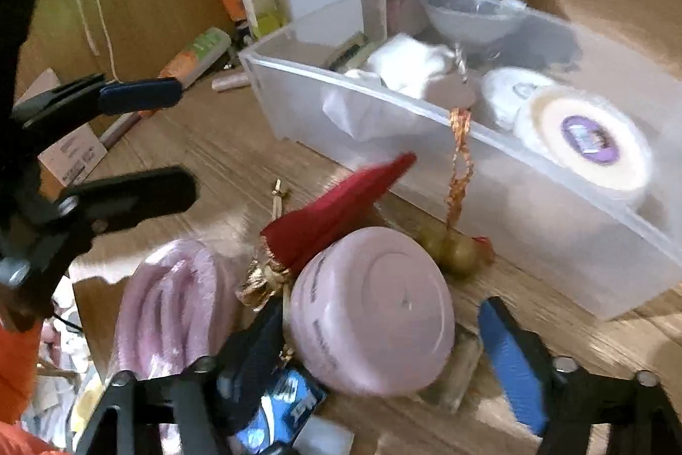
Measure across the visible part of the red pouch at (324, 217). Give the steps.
True span ≈ 6.6 cm
Edges: (272, 258), (408, 153)
Span in pixels = √((408 − 272)² + (258 − 153)²) = 172 px
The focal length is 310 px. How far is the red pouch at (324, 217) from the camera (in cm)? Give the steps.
Depth = focal length × true span / span in pixels = 310 × 6.6 / 172 = 11.9 cm
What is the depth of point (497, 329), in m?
0.10
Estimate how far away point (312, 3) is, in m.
0.27
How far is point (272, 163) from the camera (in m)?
0.21
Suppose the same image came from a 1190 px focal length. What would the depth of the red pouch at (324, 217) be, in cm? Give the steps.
Depth = focal length × true span / span in pixels = 1190 × 6.6 / 172 = 45.7 cm
